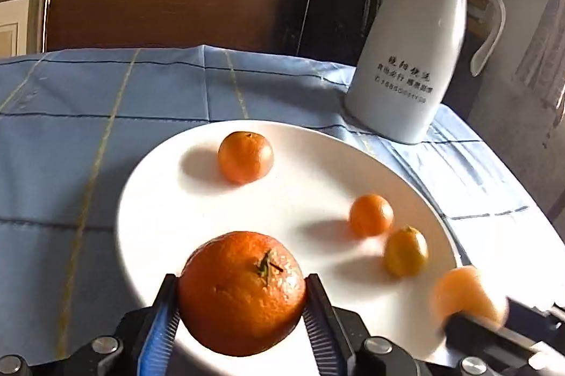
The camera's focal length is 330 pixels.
1. Suppose the big orange at (240,293) stays put and the white jug is blown away from it. Would the white jug drift to the right in the photo? Return JSON.
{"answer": "yes"}
2. To shift a zoomed-in viewing window from the white jug over to the big orange at (240,293), would the window move left or right? Return JSON.
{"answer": "left"}
3. Scanning upward from the bottom edge of the image, which of the white jug or the big orange at (240,293) do you hit first? Return JSON.
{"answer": "the big orange"}
